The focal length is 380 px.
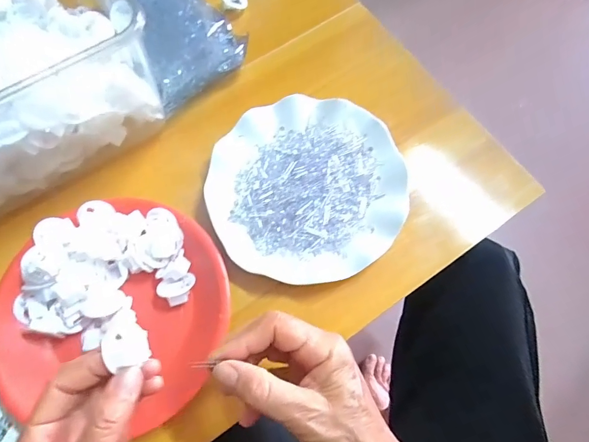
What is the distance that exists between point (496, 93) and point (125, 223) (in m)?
1.405

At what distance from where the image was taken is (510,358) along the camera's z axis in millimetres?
419

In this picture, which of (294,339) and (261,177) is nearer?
(294,339)

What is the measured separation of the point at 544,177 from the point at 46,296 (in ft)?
4.501

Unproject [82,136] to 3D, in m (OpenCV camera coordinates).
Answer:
(-0.190, -0.076, 0.336)

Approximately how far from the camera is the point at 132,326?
1.061 ft

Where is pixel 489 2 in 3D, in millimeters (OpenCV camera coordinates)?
(679, -761, 1319)

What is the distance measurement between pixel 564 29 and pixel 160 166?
1.192 meters

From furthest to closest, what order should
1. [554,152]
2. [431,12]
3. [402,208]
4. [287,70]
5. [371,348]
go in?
[431,12]
[554,152]
[371,348]
[287,70]
[402,208]

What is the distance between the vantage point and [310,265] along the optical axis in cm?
33.3

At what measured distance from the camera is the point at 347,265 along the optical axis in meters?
0.332

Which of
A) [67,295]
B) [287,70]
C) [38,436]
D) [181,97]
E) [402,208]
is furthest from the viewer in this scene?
[287,70]

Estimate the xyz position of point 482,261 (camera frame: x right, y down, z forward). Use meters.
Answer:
(0.224, 0.048, 0.450)

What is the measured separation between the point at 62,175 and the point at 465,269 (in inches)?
17.80

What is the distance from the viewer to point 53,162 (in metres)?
0.337

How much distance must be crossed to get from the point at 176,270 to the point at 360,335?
56.7cm

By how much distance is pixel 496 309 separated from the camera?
0.436 meters

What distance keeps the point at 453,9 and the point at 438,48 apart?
5.74 inches

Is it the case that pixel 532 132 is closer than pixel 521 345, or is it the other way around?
pixel 521 345

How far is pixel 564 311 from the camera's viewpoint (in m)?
1.001

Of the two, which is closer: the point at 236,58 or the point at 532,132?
the point at 236,58

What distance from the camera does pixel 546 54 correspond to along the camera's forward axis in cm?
112.0

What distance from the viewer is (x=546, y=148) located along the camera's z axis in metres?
1.160
